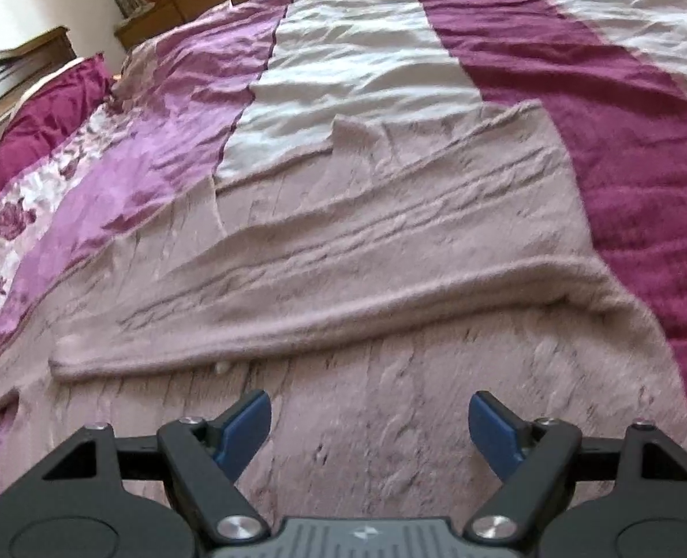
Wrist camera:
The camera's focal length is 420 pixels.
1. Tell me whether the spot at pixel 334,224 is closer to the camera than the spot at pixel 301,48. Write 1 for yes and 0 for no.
1
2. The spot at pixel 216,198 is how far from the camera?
406 mm
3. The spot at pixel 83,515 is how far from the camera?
51 mm
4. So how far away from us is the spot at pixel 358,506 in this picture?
160 mm
